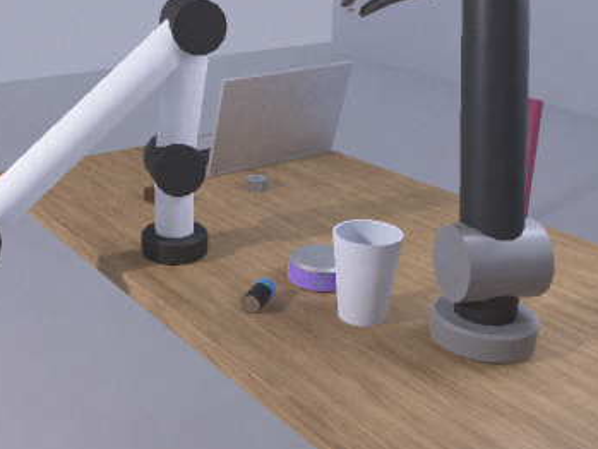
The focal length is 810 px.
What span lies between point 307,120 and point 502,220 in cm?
71.7

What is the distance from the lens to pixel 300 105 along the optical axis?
1.526m

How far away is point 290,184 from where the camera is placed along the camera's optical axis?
4.781 feet

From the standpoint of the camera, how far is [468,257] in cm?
88.8

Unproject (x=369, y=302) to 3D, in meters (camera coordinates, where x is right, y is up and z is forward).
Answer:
(0.079, -0.089, 0.971)

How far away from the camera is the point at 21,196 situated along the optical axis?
3.165 ft

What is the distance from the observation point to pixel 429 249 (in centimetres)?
121.3

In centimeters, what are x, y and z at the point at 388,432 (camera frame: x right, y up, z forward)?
(8.1, -19.5, 79.8)

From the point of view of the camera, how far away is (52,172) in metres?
0.977

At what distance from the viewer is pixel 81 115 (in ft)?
3.225

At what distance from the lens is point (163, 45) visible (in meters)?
1.009

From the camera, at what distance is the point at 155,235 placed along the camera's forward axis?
44.14 inches

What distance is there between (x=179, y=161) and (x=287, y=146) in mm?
519

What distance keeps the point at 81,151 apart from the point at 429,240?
53.7 cm

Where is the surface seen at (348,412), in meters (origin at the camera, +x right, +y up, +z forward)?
(0.046, -0.183, 0.824)
